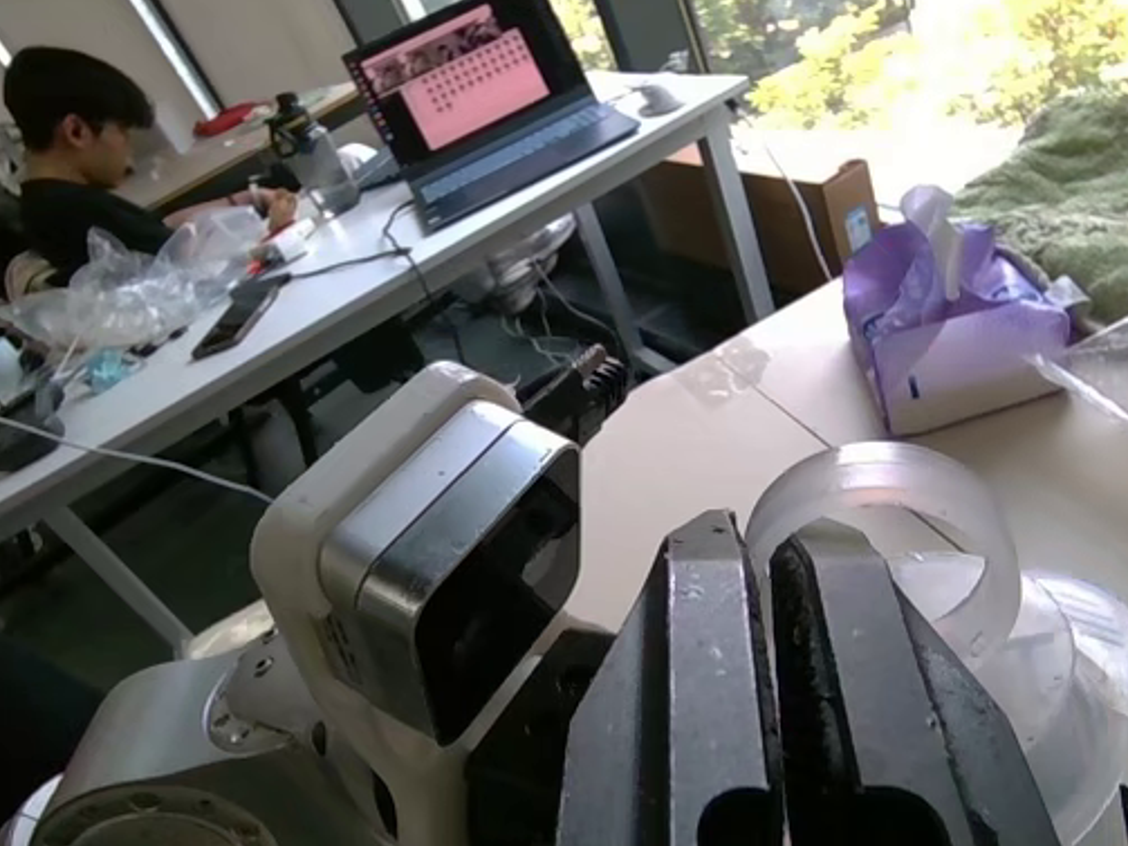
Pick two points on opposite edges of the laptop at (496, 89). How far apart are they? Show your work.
True span ≈ 33.0 cm
Endpoints: (386, 144), (574, 52)
Apparent span = √((574 − 386)² + (144 − 52)²) = 209 px
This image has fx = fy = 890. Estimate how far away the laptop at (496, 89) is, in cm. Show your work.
Distance = focal length × true span ÷ apparent span = 890 × 33.0 ÷ 209 = 140.5 cm
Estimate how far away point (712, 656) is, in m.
0.070
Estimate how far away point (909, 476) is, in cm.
10.5
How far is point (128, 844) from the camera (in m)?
0.194
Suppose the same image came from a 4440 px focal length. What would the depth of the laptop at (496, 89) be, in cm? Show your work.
Distance = focal length × true span ÷ apparent span = 4440 × 33.0 ÷ 209 = 701.1 cm
